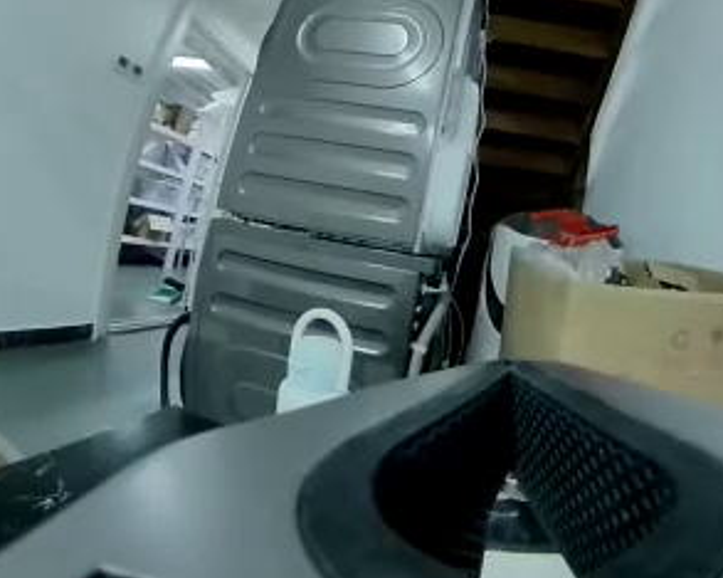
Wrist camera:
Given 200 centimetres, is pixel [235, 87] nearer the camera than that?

Nope.

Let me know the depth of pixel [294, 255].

Approx. 82.9 centimetres.

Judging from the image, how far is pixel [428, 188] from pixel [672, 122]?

Approx. 110.2 centimetres.

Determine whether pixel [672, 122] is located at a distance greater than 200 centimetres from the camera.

Nope.

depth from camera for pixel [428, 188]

Approx. 74.7 centimetres.

